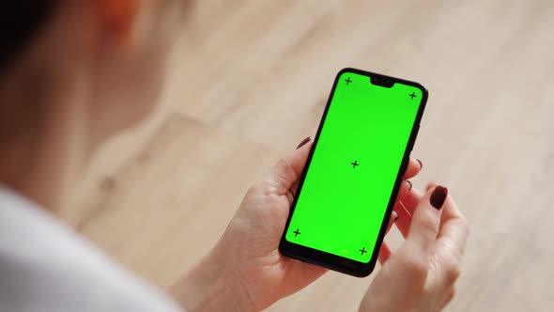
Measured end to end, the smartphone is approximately 155 mm.
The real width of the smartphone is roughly 72 mm.
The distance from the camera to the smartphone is 786 mm.
